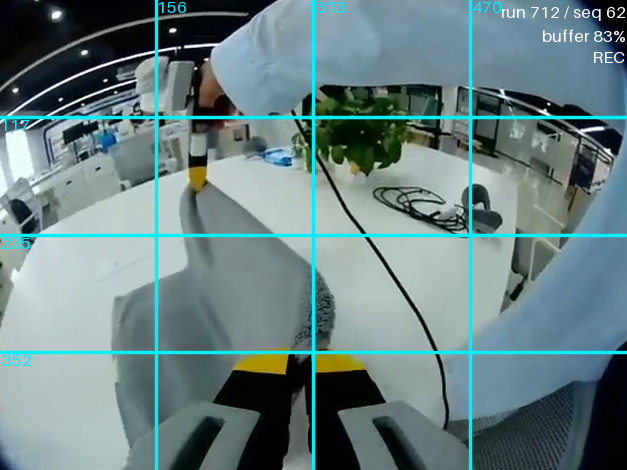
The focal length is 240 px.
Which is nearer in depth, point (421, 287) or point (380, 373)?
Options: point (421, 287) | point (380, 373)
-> point (380, 373)
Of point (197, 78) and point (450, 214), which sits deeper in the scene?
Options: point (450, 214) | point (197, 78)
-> point (450, 214)
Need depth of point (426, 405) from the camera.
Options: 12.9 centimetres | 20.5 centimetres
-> 20.5 centimetres
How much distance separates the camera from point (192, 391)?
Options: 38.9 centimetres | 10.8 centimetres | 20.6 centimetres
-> 20.6 centimetres
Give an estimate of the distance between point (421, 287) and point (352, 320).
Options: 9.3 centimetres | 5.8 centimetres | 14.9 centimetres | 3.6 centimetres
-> 14.9 centimetres
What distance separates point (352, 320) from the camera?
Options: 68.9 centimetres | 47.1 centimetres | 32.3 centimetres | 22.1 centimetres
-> 32.3 centimetres
